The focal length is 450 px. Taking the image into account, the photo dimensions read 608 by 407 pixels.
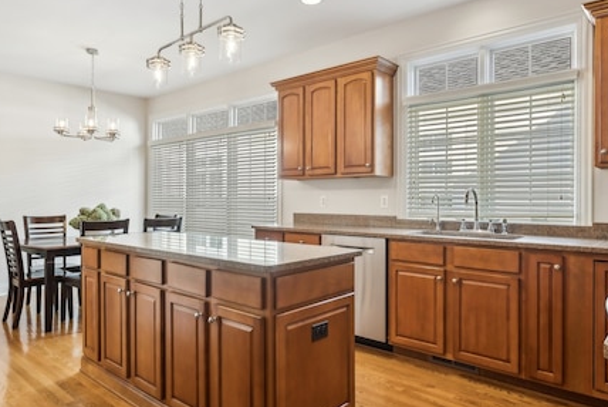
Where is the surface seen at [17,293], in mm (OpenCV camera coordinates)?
(-2657, 834, 4152)

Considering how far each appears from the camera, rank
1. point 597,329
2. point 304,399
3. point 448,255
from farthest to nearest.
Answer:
point 448,255 → point 597,329 → point 304,399

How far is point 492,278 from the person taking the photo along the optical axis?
9.33ft

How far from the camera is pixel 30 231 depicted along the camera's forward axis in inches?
189

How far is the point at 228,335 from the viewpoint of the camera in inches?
79.5

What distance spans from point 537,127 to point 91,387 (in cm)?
347

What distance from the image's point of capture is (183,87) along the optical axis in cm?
619

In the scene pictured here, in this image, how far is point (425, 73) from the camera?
12.7 ft

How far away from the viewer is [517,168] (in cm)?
335

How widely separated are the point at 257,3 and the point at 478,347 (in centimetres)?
296

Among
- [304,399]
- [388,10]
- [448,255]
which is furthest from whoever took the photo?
[388,10]

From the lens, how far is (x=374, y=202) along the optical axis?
412cm

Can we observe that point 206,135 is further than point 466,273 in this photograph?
Yes

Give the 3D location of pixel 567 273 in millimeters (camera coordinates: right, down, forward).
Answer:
(1499, 398, 2596)

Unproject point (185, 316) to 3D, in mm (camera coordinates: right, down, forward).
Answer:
(-585, 555, 2222)

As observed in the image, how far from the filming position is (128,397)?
259 cm

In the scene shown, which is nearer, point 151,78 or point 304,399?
point 304,399

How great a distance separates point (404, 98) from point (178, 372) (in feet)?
9.25

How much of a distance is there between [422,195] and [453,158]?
0.41m

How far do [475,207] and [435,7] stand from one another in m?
1.62

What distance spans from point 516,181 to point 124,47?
12.7ft

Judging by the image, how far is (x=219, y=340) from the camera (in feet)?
6.75

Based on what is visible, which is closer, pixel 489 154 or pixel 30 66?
pixel 489 154
